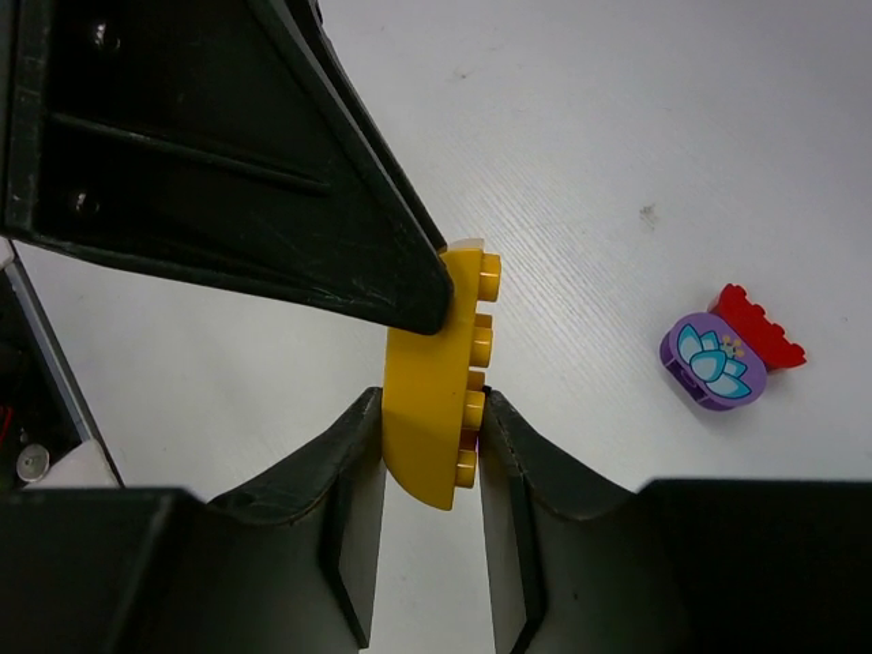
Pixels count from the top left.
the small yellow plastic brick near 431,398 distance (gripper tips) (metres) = 0.024
